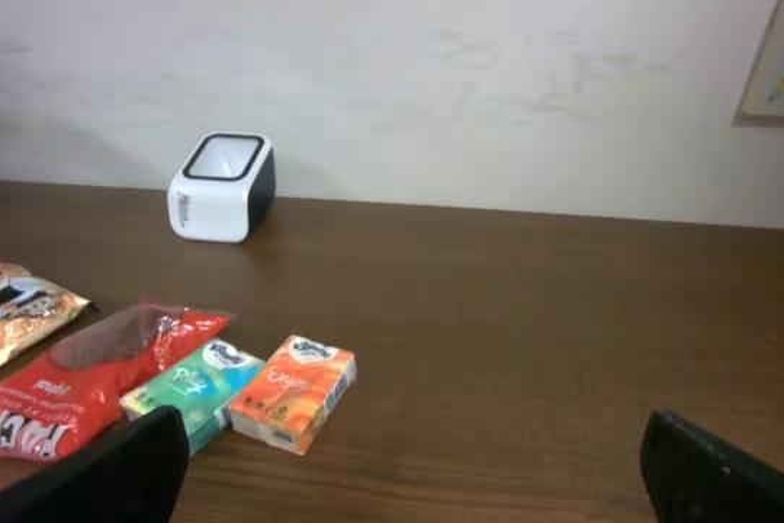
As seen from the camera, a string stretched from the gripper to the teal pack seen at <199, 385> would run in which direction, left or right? left
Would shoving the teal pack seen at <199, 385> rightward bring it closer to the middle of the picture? yes
